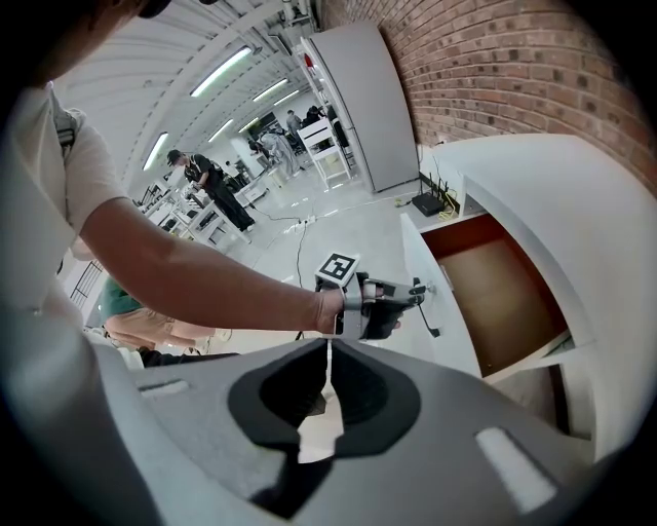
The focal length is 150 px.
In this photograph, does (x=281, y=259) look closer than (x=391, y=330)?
No

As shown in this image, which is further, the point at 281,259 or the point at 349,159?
the point at 349,159

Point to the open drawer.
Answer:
(492, 293)

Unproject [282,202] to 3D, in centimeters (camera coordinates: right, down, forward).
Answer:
(-81.7, -102.1, 261.6)

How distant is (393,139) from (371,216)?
761 millimetres

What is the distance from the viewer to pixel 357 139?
3.766ft

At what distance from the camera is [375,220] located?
51.53 inches

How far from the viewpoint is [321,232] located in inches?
60.65

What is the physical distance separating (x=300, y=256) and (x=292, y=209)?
1.113 meters

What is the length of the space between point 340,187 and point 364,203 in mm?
665

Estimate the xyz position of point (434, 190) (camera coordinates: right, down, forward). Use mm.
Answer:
(957, -629, 1176)

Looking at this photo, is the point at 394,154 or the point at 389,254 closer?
the point at 389,254

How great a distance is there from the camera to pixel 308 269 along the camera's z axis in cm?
129.8

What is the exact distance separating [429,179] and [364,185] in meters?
0.760

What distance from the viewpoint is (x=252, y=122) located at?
3650 mm

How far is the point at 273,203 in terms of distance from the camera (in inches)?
111.10

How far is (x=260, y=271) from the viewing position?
5.292ft

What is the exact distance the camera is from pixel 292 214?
213.6 cm
